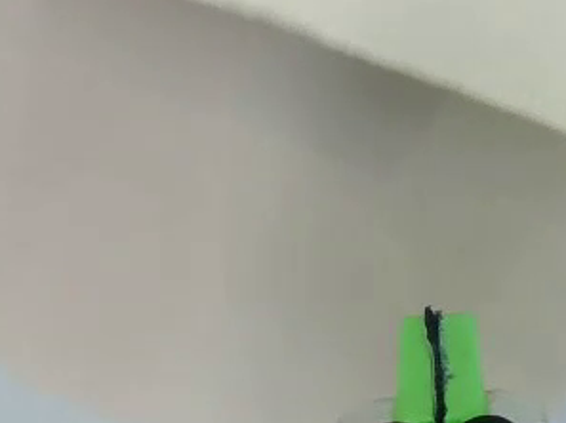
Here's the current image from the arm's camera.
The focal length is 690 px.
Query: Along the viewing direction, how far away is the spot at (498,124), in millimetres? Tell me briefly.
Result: From the lens, the spot at (498,124) is about 395 mm away.
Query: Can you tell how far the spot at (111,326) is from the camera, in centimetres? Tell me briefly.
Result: The depth of the spot at (111,326) is 50.2 cm.
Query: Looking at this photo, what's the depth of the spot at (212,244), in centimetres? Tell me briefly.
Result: The depth of the spot at (212,244) is 45.9 cm.
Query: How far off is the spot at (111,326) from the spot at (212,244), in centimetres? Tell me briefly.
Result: Straight-line distance, the spot at (212,244) to the spot at (111,326): 11.2 cm.
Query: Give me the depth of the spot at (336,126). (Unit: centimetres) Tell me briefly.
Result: In camera coordinates, the spot at (336,126) has a depth of 41.4 cm.
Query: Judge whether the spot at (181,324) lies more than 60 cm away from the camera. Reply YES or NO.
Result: NO
